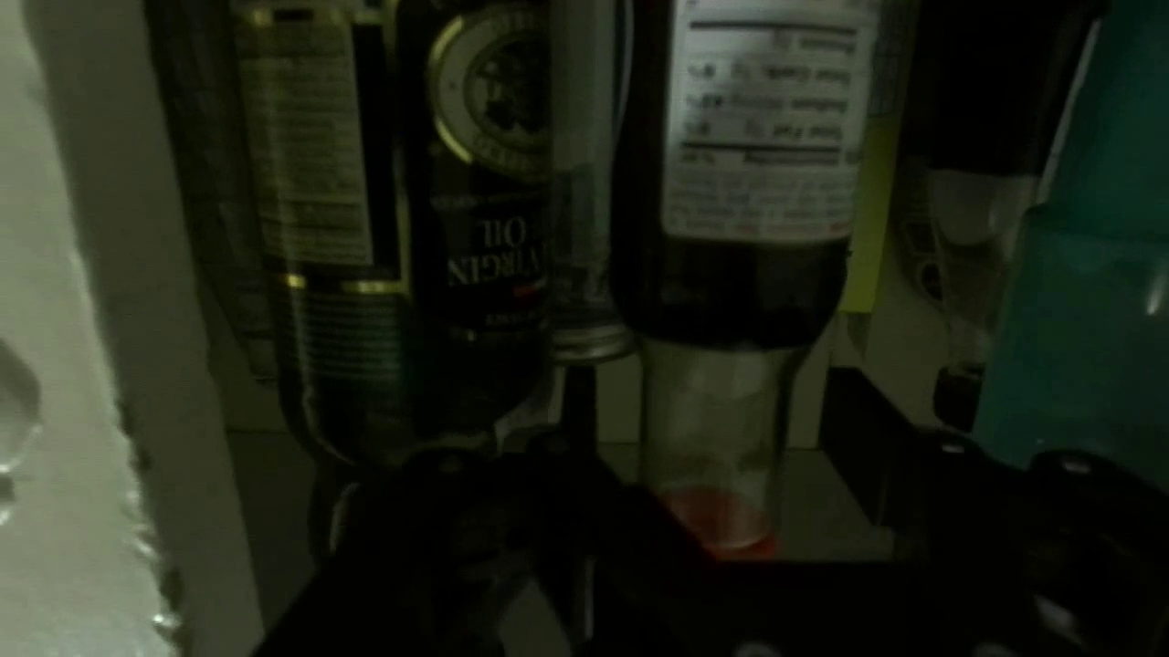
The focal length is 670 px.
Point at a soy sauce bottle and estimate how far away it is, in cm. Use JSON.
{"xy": [748, 283], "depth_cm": 12.0}
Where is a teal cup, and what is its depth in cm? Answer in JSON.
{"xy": [1077, 347], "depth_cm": 14.9}
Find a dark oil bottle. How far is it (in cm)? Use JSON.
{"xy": [493, 237], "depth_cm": 14.0}
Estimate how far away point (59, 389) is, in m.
0.09
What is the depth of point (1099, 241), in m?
0.14
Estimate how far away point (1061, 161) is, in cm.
15.9
